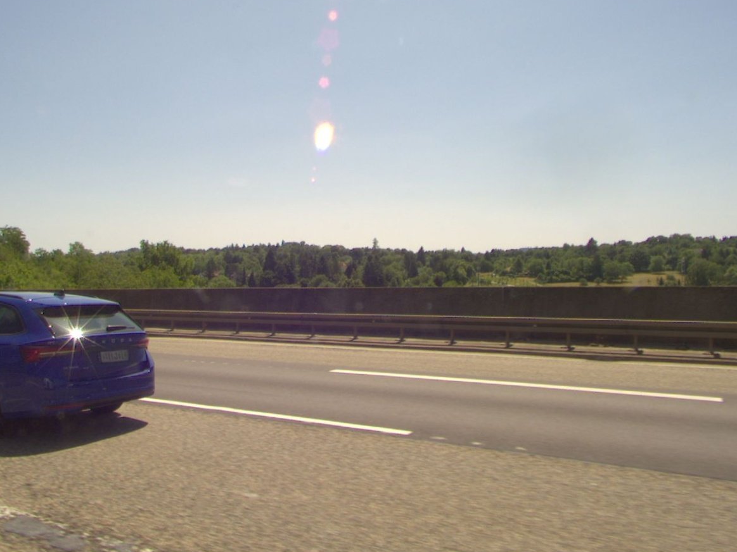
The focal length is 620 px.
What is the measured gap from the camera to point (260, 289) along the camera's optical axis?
19.2 meters

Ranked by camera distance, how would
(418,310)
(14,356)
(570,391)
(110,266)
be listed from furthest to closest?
1. (110,266)
2. (418,310)
3. (570,391)
4. (14,356)

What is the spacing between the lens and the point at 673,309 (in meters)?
14.5

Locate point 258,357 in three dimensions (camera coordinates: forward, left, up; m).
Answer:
(13.48, 2.43, -1.73)

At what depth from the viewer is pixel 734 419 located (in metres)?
7.77

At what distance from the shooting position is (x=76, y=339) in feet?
18.6

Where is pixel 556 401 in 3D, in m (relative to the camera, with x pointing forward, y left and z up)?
(8.64, -2.47, -1.61)

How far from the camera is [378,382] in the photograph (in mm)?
10192

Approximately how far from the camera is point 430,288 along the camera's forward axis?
55.1 ft

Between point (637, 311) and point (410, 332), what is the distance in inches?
214

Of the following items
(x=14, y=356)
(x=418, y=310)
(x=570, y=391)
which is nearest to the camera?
(x=14, y=356)

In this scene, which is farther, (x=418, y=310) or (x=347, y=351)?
(x=418, y=310)

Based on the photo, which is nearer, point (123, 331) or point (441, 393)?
point (123, 331)

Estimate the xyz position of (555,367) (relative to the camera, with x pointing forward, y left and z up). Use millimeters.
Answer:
(12362, -3508, -1685)

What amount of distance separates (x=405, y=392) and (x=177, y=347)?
8.12 metres

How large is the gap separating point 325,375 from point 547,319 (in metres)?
5.79

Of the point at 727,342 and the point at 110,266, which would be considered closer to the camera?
the point at 727,342

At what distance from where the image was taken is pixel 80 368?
18.7 ft

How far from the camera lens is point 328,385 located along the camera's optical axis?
9.72 m

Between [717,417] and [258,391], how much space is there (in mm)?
5768

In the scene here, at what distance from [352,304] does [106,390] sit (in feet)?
40.0

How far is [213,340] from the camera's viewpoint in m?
17.4

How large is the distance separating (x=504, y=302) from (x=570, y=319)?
6.87 feet
